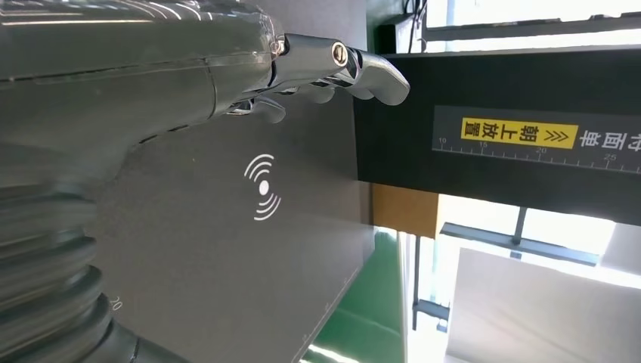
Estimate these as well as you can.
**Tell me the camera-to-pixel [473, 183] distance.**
0.333 m

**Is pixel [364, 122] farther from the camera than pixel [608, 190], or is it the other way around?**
pixel [364, 122]

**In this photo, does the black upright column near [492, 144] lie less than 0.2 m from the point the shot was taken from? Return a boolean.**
false

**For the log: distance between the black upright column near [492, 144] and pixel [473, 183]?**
0.046 m

